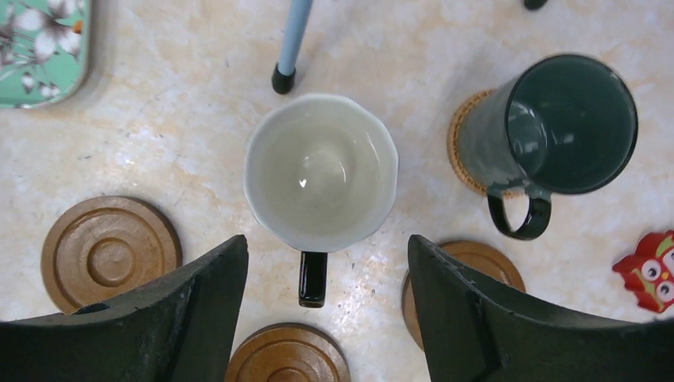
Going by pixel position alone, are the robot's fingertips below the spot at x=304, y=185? Yes.
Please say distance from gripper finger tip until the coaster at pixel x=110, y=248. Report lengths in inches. About 9 in from the coaster at pixel x=110, y=248.
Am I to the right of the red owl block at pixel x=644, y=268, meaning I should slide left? No.
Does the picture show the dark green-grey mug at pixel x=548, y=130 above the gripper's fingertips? Yes.
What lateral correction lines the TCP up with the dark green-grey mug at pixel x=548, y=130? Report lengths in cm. From here, 18 cm to the right.
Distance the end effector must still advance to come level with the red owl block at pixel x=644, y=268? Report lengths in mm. Approx. 62 mm.
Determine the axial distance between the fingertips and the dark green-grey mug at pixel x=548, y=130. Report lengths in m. Looks like 0.15 m.
